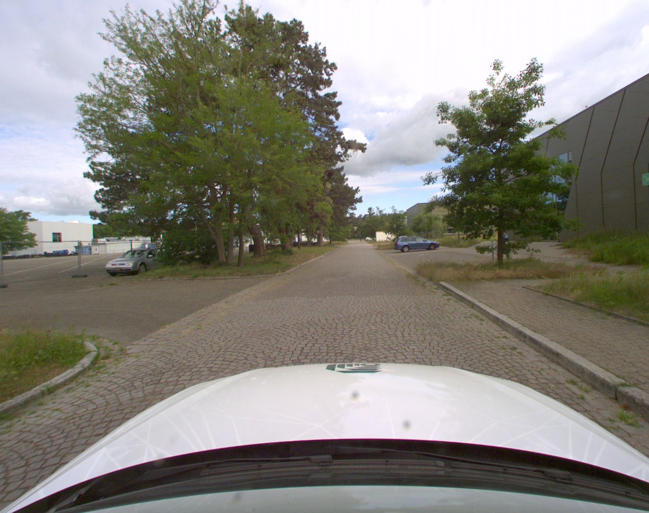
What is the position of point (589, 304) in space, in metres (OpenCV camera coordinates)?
(4.69, 0.84, 5.56)

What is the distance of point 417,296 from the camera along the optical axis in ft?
27.5

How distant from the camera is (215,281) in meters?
14.6

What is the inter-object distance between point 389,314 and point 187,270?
12.5 metres

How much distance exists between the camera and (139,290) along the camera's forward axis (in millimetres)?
12697

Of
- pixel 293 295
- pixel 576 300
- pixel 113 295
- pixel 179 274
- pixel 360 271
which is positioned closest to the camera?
pixel 576 300

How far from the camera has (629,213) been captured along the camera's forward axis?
19.6 metres

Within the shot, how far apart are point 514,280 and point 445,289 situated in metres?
1.97

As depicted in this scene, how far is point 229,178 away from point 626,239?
18214 mm

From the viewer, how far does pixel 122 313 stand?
852 centimetres

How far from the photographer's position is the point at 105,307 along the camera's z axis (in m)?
9.37

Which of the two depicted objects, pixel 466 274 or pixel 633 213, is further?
pixel 633 213

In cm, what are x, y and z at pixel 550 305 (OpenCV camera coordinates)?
(426, 90, 597)

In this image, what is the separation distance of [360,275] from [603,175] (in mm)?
20778

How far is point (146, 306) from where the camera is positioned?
9.21 m

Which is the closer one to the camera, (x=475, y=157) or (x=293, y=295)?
(x=293, y=295)

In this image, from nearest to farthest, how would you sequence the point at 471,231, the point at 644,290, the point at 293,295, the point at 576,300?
the point at 644,290 < the point at 576,300 < the point at 293,295 < the point at 471,231

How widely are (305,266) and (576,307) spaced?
16882 mm

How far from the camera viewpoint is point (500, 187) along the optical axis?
10.1m

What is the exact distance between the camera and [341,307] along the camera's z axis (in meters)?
7.42

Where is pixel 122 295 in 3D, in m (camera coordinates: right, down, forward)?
(-6.54, 1.23, 11.45)

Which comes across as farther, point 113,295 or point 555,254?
point 555,254

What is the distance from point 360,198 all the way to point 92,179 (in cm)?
4057
